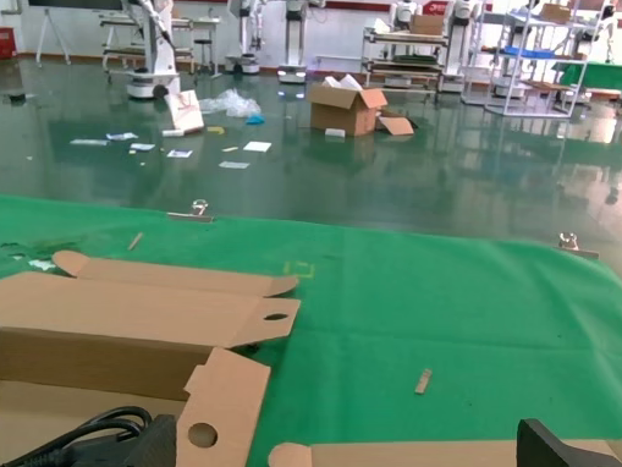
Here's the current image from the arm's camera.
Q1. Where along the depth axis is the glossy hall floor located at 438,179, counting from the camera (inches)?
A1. The camera is 126.7 inches from the glossy hall floor located at 438,179.

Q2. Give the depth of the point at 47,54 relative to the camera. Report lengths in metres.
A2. Maybe 5.980 metres.

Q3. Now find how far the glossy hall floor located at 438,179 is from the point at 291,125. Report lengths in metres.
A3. About 1.560 metres apart.

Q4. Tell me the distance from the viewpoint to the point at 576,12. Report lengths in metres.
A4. The point at 576,12 sits about 4.512 metres away.

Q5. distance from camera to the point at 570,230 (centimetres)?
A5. Approximately 256.3 centimetres.

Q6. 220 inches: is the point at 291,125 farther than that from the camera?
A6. Nope

